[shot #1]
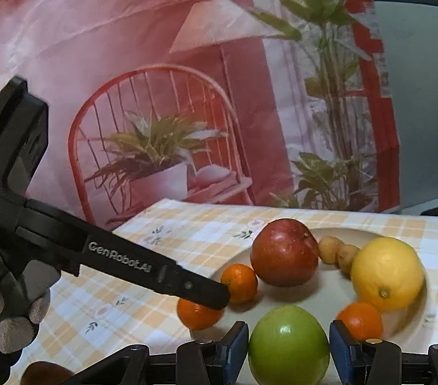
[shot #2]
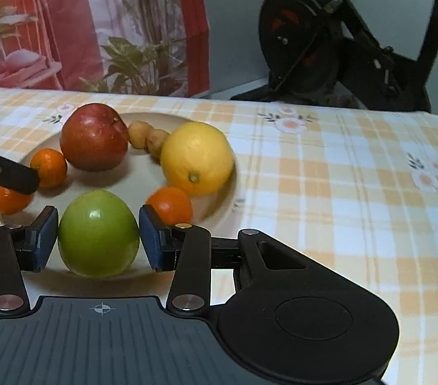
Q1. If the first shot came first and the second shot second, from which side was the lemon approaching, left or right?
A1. right

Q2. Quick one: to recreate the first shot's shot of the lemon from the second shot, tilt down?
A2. no

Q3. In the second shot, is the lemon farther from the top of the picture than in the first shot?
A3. no

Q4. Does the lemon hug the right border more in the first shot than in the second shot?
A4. yes

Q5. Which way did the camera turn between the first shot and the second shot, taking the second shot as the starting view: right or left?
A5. left

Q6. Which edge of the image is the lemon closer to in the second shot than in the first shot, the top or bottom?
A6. top

